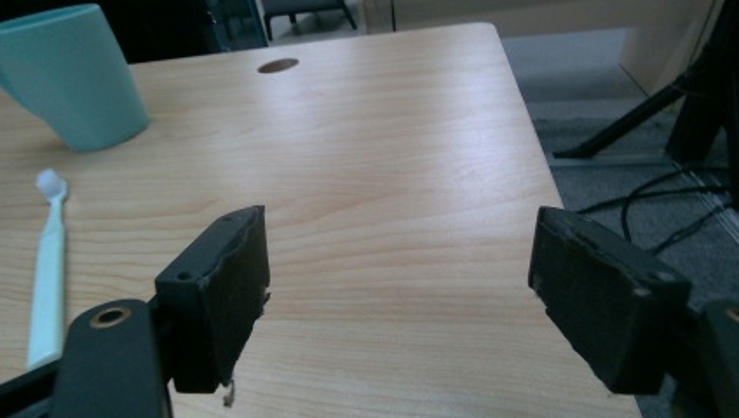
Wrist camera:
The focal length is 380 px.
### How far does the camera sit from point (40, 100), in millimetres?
Roughly 303 mm.

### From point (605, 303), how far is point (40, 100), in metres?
The distance is about 0.400 m.

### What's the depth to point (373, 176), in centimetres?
Around 23.3 cm.

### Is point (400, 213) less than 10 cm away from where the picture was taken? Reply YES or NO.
NO.

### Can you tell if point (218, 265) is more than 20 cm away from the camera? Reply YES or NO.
NO.

